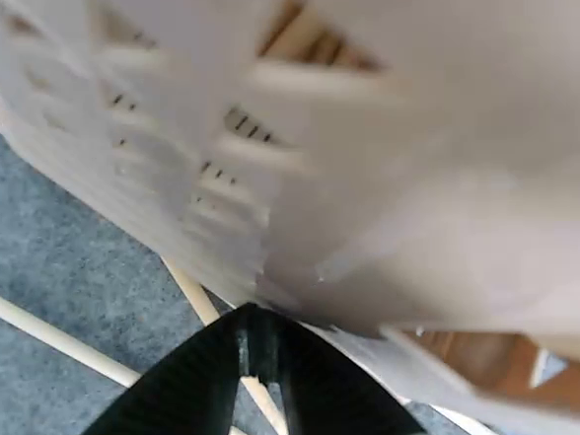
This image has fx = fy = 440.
Quick check: how far is the spot at <216, 431> from the spot at <108, 418>?
(a) 2.0 cm
(b) 3.1 cm
(c) 4.8 cm
(d) 7.4 cm
a
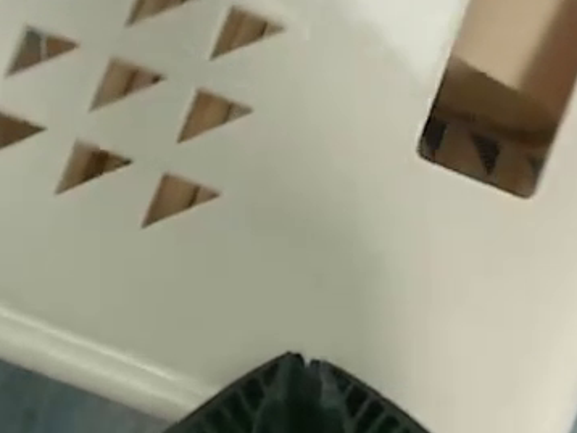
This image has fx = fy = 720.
Quick check: how far is the spot at <147, 119> from the spot at <86, 412>?
(a) 2.8 cm
(b) 6.1 cm
b
